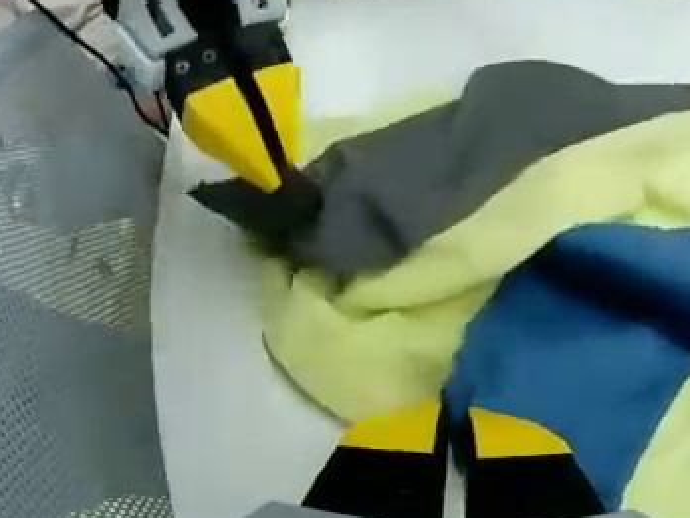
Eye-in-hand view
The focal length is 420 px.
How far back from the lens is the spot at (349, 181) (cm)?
roughly 21.7 centimetres

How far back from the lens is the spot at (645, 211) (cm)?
roughly 18.7 centimetres

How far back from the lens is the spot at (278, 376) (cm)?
roughly 17.0 centimetres

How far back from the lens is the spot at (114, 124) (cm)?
roughly 27.6 centimetres

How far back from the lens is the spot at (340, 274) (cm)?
roughly 18.9 centimetres

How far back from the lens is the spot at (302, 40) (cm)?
roughly 40.6 centimetres

